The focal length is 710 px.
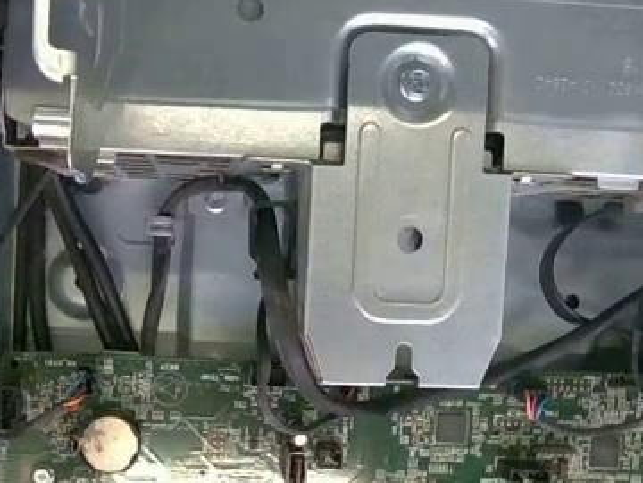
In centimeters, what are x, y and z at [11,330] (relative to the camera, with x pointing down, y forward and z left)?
(3.3, 25.0, 11.5)

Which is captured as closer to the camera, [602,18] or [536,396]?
[602,18]

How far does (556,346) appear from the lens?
25.6 cm

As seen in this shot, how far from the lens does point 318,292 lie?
0.172 metres

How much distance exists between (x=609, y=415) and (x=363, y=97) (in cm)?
17.3

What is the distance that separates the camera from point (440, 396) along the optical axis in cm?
25.6

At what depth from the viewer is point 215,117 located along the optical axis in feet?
0.554

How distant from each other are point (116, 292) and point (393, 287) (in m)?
0.124

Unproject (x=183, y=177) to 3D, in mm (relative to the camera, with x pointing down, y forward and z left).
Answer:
(-22, 246, 49)

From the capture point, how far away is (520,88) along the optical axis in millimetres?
180

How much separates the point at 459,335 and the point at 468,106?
5.5 cm

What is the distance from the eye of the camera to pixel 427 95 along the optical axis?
17.6 centimetres

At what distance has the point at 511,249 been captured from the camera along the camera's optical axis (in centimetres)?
28.4

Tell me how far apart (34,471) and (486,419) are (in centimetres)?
16.7

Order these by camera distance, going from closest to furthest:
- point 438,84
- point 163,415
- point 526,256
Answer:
point 438,84 < point 163,415 < point 526,256

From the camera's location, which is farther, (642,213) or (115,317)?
(642,213)

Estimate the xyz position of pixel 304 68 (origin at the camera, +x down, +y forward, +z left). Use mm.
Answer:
(-41, 171, 4)

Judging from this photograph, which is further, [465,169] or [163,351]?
[163,351]

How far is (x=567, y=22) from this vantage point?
181 mm

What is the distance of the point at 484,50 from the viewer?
0.178m

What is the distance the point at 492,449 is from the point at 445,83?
0.151m

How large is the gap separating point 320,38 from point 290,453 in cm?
14.1

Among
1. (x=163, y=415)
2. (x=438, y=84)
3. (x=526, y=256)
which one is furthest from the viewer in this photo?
(x=526, y=256)
